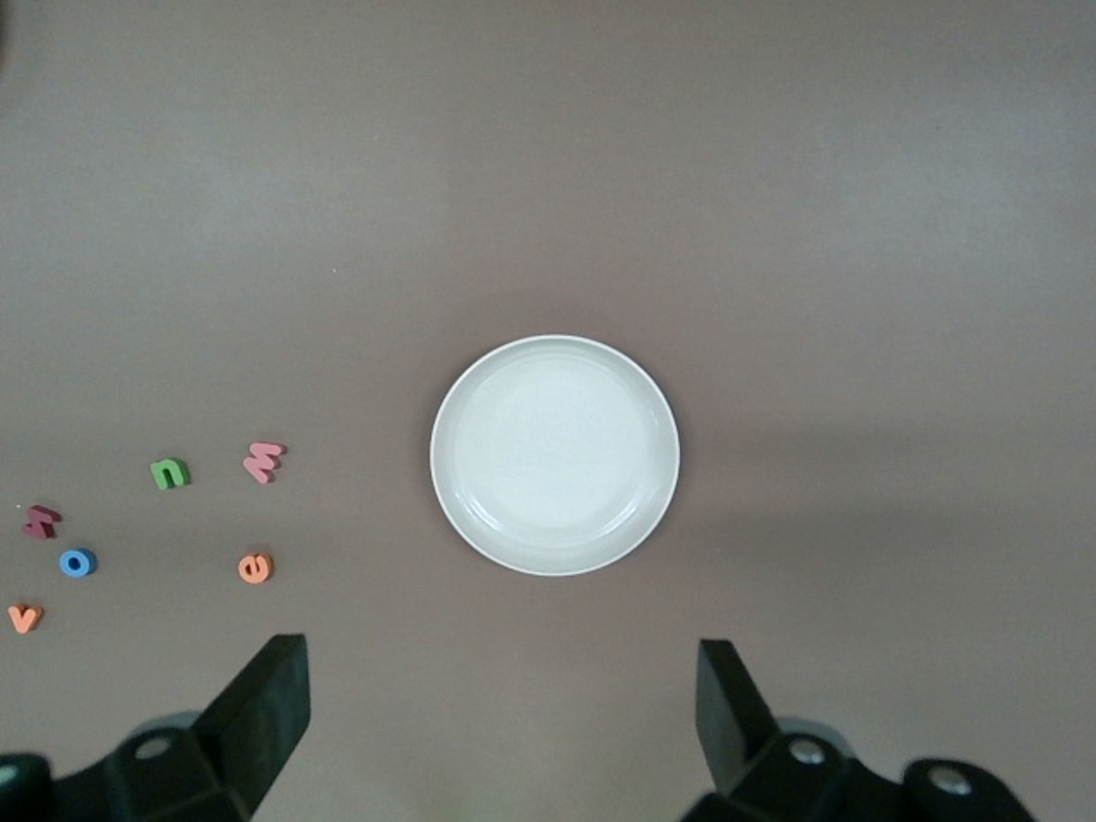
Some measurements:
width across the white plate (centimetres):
19.9
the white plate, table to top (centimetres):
1.7
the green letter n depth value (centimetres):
55.4
